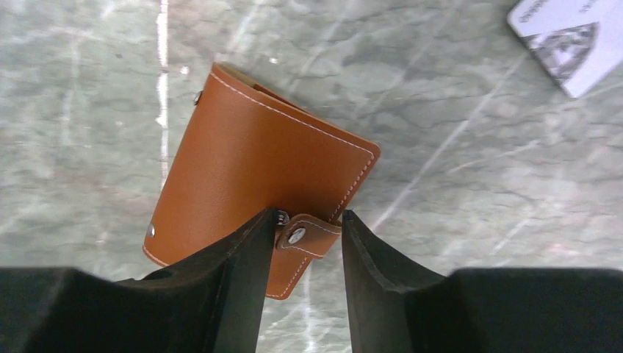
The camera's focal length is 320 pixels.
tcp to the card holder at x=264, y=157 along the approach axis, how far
1.0 centimetres
